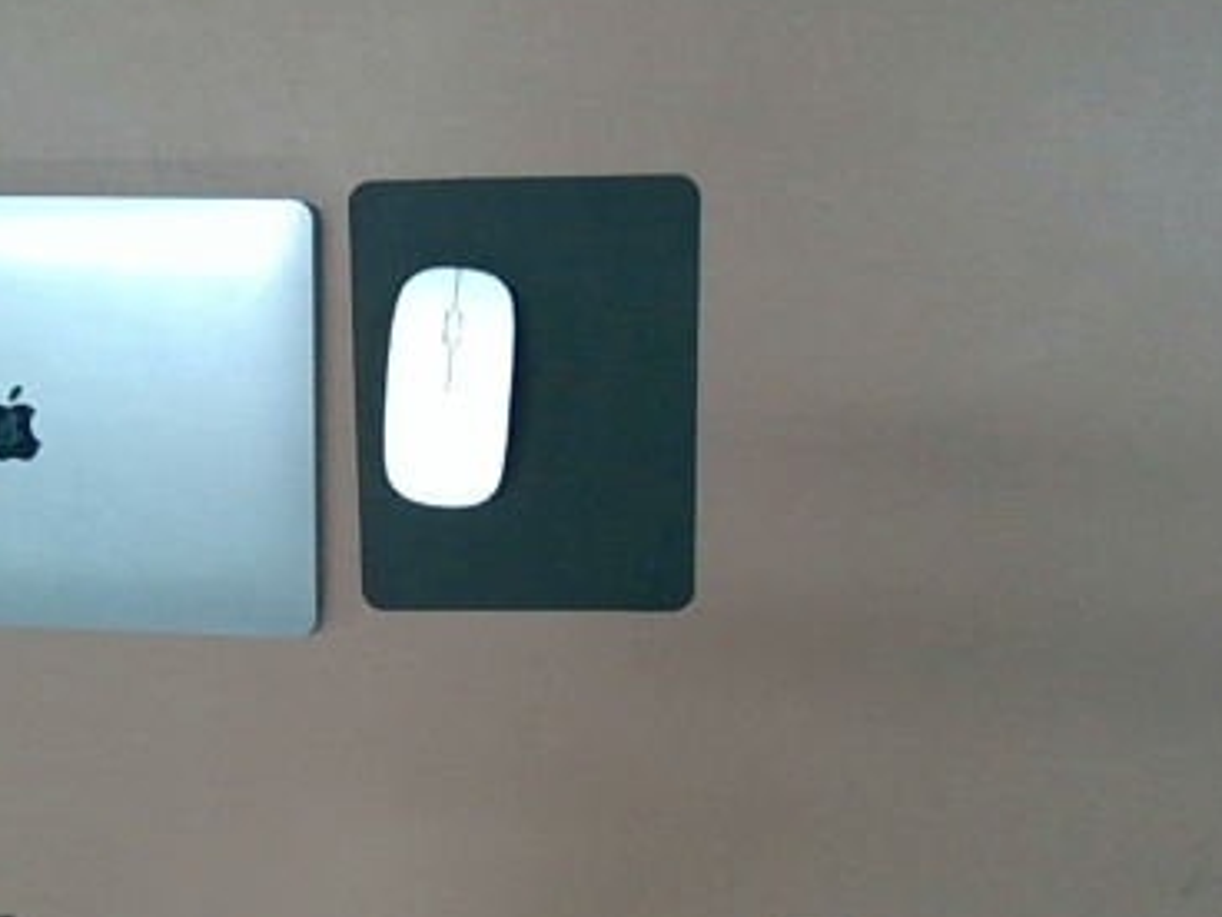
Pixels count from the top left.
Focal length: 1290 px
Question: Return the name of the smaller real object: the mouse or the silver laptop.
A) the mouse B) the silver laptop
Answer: A)

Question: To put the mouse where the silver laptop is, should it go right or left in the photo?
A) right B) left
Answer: B)

